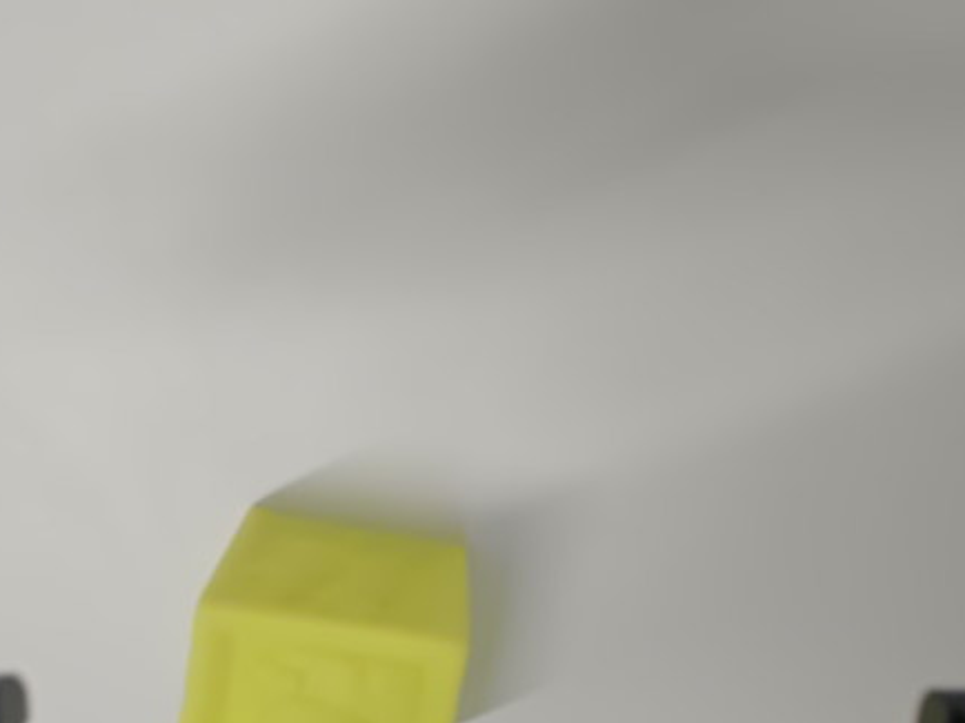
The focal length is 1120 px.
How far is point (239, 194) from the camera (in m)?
0.25
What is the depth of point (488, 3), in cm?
24.3
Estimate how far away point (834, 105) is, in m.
0.25
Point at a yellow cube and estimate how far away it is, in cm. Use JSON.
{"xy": [327, 626], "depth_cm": 22.4}
